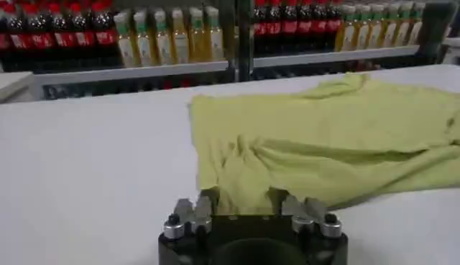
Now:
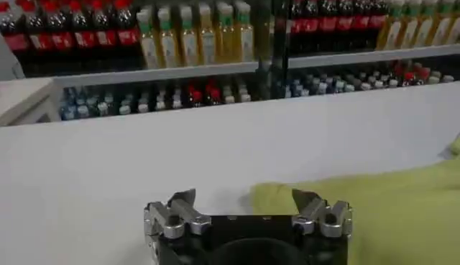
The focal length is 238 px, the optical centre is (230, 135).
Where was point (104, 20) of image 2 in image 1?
[83, 22]
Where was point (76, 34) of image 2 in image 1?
[56, 34]
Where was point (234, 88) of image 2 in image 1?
hidden
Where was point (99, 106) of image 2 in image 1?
hidden
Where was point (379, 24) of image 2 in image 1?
[335, 28]
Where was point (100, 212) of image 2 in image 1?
[67, 155]
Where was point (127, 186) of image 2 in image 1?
[91, 140]
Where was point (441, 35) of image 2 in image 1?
[390, 38]
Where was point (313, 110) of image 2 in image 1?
[257, 90]
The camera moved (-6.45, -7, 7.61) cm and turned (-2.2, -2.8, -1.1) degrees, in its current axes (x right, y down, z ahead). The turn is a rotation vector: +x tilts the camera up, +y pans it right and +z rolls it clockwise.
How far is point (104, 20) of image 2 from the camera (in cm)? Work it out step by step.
Same point in image 1: (83, 22)
Lens distortion: small
With the camera's turn undone = (83, 22) rotated by (2.2, 2.8, 1.1) degrees = (98, 11)
Disparity in y = 11 - 20 = -9 px, too small to triangulate
Estimated depth ≈ 79.5 cm
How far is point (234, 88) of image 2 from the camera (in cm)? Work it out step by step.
Same point in image 1: hidden, so can't triangulate
Estimated depth ≈ 111.8 cm
